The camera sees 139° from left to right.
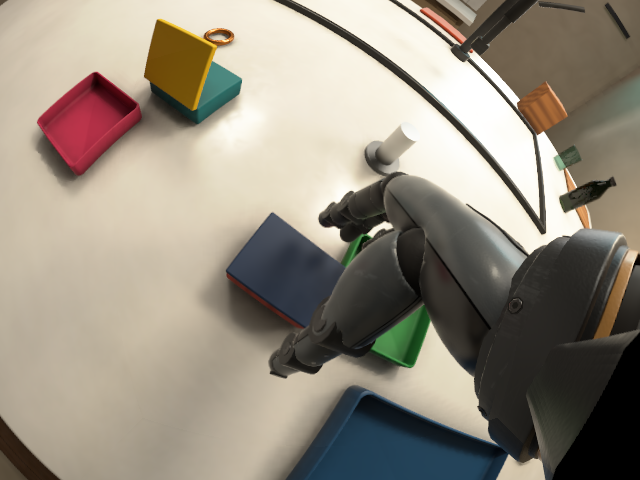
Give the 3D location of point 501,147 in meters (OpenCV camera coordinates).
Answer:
(0.483, -0.246, 0.553)

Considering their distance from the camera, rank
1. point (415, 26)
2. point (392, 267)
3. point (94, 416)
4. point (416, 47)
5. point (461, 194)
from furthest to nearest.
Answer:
point (415, 26) > point (416, 47) > point (461, 194) > point (94, 416) > point (392, 267)

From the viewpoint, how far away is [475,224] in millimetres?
70

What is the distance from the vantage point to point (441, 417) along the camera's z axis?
0.924 ft

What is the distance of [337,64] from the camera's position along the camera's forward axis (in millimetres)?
398

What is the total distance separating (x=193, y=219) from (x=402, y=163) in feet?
0.986

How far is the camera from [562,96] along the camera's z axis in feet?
6.004

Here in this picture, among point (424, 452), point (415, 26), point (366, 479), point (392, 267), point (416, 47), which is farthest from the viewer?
point (415, 26)

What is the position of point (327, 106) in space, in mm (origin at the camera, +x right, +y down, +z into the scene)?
(11, -198, 355)

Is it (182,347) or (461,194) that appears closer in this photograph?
(182,347)

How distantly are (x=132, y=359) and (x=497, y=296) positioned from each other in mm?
277

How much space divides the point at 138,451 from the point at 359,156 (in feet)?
1.462

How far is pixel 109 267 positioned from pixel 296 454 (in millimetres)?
271

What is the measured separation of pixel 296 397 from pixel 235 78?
376 mm

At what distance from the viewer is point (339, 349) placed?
104 mm

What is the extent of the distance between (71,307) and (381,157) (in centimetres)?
41.3

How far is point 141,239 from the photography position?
0.727ft

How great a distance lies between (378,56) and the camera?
17.31 inches

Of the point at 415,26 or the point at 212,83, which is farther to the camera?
the point at 415,26

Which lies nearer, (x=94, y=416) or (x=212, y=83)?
(x=94, y=416)

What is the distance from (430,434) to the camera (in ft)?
0.866

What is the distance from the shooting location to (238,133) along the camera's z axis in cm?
29.2

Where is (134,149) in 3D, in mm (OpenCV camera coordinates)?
(-215, -105, 239)
